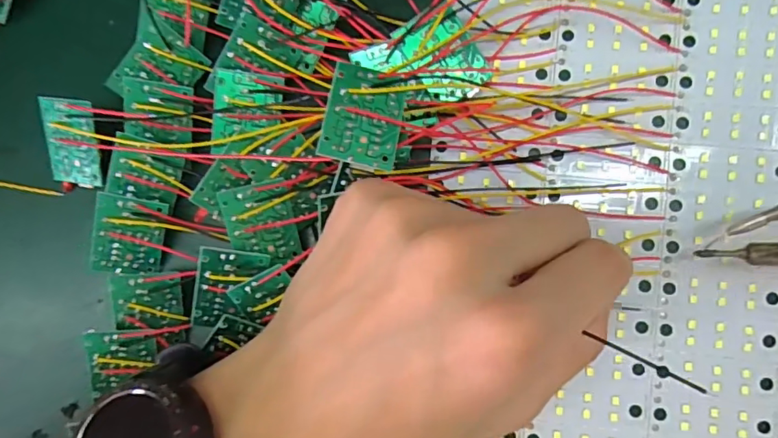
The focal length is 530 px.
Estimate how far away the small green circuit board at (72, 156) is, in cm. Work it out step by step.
Edges: (64, 98), (80, 186)
Actual span ≈ 3.8 cm
Apparent span = sqrt((80 - 64)^2 + (186 - 98)^2) = 89 px
Distance = focal length * actual span / apparent span = 530 * 3.8 / 89 = 22.6 cm
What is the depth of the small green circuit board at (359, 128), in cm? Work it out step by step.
Edges: (375, 71), (354, 164)
Actual span ≈ 3.3 cm
Apparent span = sqrt((375 - 354)^2 + (164 - 71)^2) = 95 px
Distance = focal length * actual span / apparent span = 530 * 3.3 / 95 = 18.4 cm
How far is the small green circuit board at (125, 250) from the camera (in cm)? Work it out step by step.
Edges: (130, 197), (130, 273)
Actual span ≈ 3.1 cm
Apparent span = 273 - 197 = 76 px
Distance = focal length * actual span / apparent span = 530 * 3.1 / 76 = 21.6 cm
